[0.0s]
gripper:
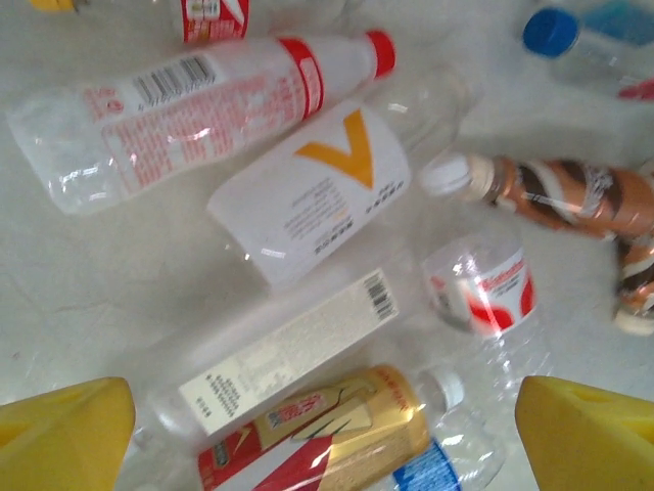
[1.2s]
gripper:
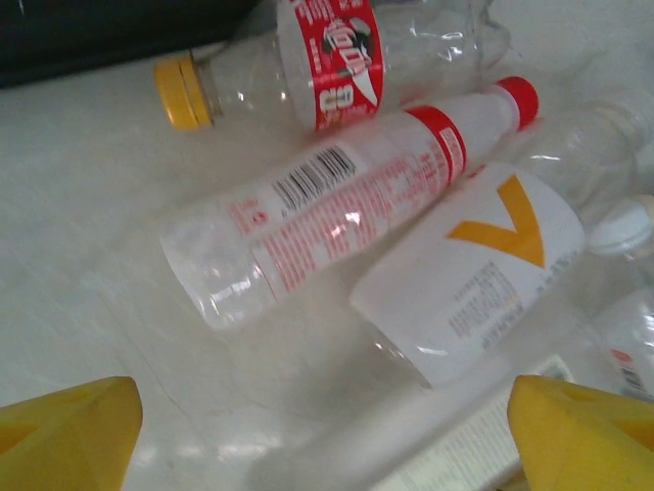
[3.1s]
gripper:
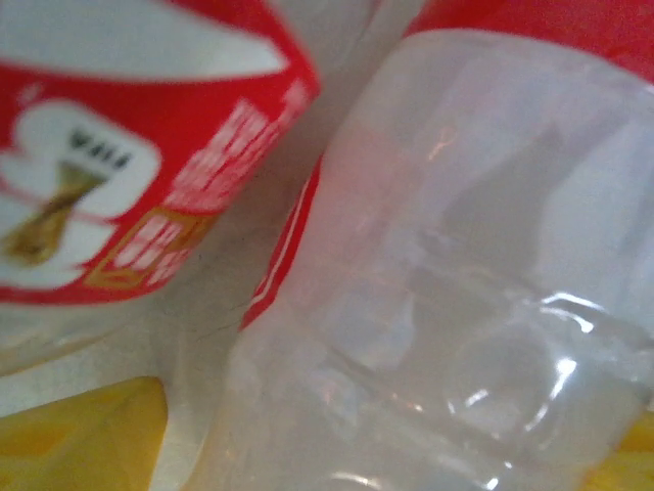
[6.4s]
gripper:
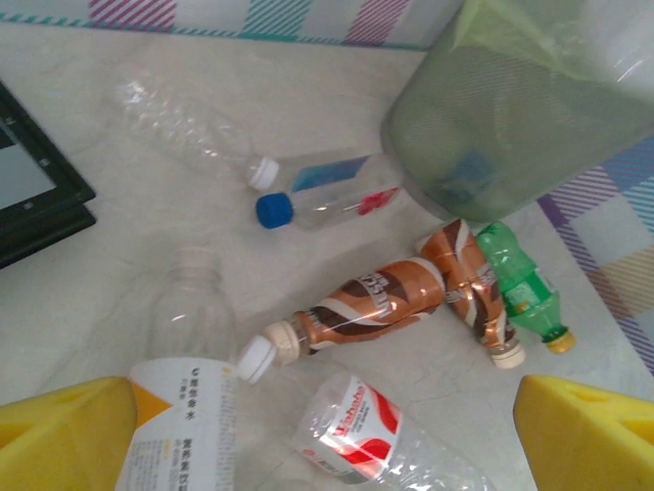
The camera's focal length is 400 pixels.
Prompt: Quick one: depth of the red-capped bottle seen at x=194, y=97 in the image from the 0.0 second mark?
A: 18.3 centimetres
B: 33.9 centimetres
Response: A

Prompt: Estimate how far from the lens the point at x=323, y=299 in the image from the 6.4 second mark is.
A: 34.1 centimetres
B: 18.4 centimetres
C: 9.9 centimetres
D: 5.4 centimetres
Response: A

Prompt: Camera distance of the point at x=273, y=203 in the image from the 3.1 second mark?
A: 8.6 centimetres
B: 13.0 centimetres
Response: A

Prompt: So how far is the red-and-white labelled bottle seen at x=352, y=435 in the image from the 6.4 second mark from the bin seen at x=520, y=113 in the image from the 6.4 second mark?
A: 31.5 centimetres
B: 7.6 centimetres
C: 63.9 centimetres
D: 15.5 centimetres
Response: A

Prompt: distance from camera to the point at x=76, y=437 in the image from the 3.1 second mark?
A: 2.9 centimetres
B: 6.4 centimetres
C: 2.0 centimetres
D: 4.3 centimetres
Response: B

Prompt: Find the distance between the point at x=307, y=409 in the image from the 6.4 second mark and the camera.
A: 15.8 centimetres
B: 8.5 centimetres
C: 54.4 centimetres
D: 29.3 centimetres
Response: D

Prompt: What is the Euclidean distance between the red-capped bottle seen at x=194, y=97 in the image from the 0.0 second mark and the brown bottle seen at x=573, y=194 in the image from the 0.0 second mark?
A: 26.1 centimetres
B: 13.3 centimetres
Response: A

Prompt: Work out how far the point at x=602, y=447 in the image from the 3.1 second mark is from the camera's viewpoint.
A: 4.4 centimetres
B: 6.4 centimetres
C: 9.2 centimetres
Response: B

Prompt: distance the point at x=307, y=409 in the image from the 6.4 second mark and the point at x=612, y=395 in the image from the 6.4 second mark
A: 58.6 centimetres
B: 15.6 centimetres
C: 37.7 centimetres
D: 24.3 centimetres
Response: D

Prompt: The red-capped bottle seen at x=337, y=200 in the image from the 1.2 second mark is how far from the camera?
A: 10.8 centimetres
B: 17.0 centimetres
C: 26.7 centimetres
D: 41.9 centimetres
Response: B

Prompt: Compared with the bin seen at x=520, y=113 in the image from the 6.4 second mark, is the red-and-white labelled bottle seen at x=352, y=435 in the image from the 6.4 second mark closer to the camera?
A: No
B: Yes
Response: B

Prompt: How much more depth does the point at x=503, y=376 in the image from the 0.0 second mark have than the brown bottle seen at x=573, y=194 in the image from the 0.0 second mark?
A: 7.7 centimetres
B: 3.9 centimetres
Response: A

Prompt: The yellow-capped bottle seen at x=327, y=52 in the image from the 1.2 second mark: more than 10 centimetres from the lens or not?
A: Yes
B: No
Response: A

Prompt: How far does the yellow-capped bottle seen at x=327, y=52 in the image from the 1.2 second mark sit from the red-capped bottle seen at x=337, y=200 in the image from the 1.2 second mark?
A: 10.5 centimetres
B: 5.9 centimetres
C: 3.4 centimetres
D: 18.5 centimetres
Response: B

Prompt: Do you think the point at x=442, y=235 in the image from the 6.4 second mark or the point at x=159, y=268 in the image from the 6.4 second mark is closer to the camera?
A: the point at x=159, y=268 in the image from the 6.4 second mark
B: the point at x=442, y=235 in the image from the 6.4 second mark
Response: A

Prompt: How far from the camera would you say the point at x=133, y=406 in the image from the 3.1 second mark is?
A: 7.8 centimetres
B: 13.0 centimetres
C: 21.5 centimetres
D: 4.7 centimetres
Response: A

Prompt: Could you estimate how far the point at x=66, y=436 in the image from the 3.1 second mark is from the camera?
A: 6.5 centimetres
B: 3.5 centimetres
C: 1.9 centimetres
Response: A

